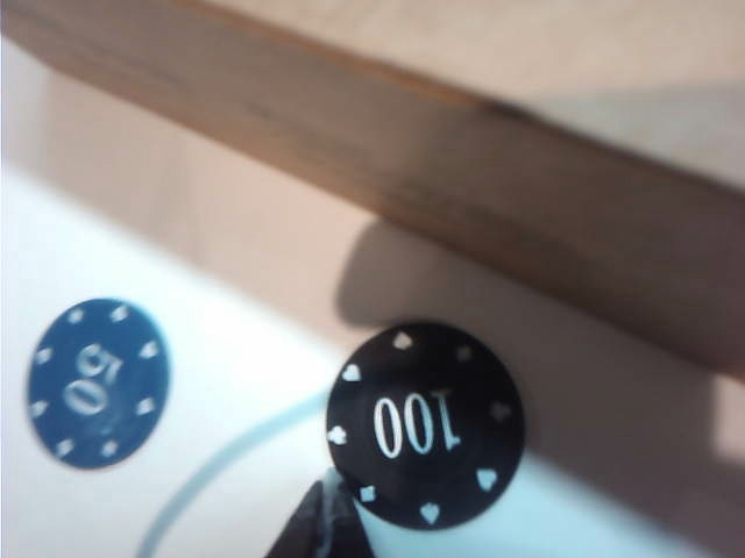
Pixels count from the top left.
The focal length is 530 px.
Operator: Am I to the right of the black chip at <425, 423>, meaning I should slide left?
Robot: no
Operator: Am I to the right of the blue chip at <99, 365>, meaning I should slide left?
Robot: yes
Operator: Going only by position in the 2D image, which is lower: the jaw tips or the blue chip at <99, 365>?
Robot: the jaw tips
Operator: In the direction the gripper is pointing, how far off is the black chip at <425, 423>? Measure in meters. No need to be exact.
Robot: 0.01
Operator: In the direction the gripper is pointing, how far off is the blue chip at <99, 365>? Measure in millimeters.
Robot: 32
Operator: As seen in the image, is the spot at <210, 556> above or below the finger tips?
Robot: below
